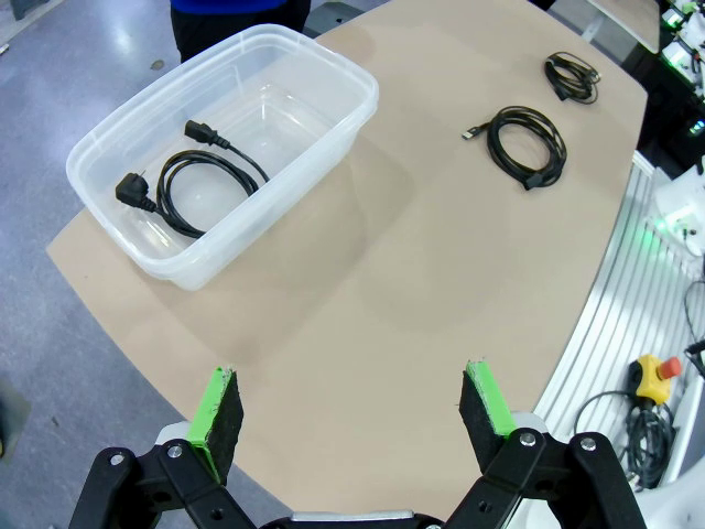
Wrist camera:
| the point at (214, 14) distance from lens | 67.7 cm. |
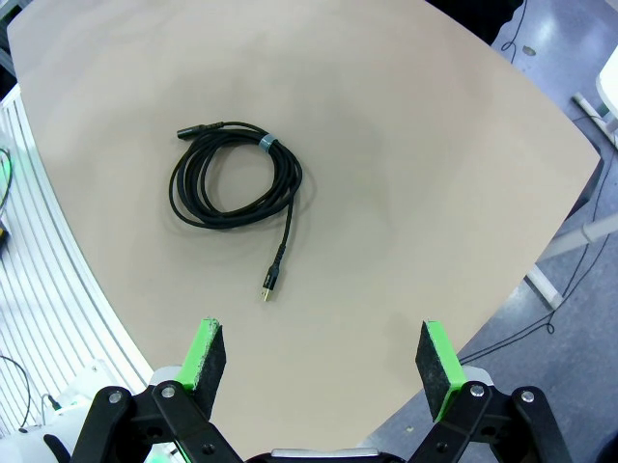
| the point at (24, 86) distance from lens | 46.3 cm. |
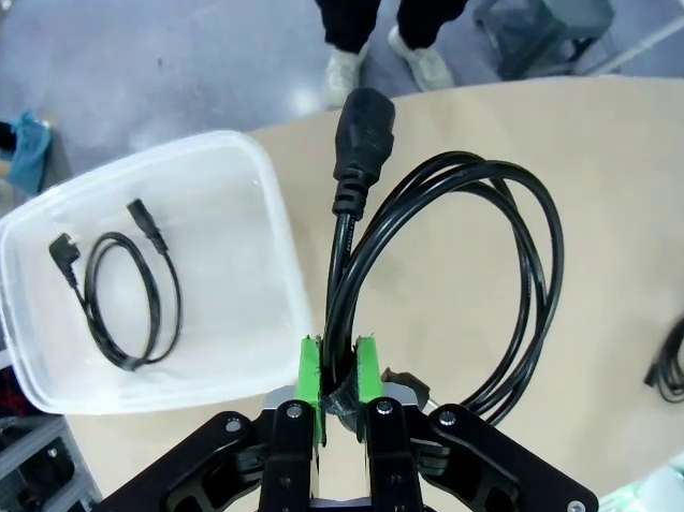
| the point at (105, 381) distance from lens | 37.6 cm. |
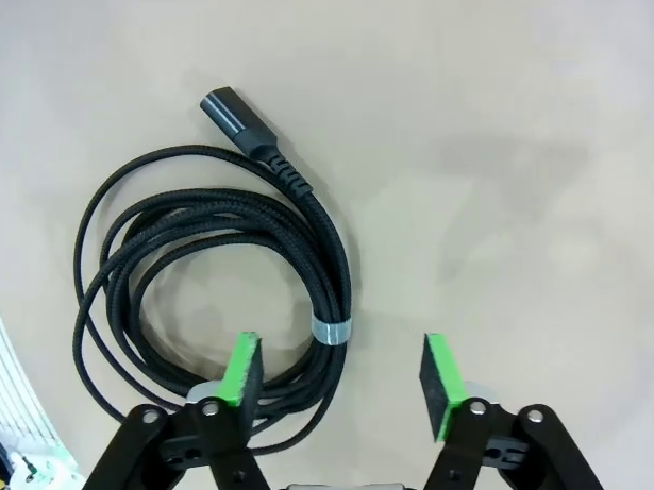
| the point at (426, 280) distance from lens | 17.5 cm. |
